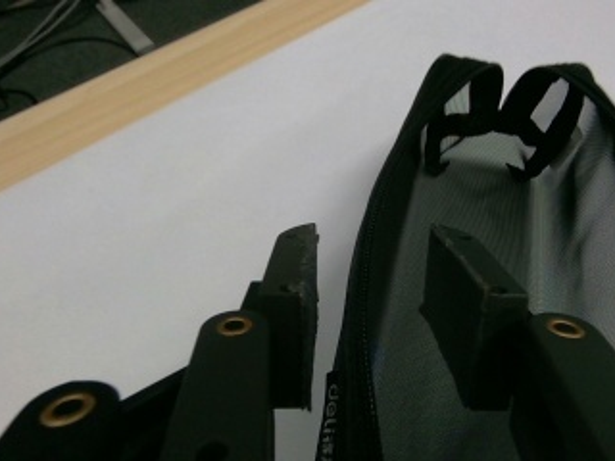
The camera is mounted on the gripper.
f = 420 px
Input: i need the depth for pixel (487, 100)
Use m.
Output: Roughly 0.181 m
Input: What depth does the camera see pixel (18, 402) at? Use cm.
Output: Roughly 17.6 cm
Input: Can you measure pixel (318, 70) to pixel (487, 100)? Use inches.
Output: Roughly 5.3 in
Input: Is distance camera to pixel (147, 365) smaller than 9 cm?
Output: No
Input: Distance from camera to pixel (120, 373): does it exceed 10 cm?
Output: Yes
